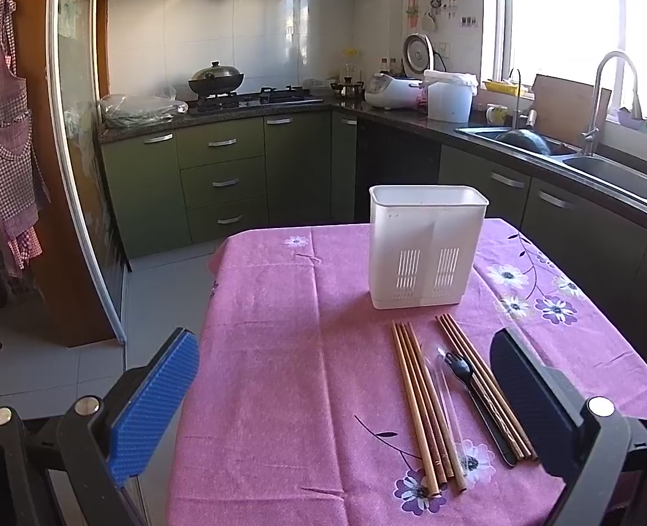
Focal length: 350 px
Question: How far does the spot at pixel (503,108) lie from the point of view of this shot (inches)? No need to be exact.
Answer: The spot at pixel (503,108) sits about 52 in away.

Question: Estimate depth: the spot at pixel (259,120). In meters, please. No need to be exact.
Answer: 1.72 m from the camera.

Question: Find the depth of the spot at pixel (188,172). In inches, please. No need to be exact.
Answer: Somewhere near 67 in.

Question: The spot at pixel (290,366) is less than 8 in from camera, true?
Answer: no

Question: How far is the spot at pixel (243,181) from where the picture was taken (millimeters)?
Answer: Roughly 1862 mm.

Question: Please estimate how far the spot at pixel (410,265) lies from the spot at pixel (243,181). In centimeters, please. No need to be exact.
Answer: Around 159 cm.

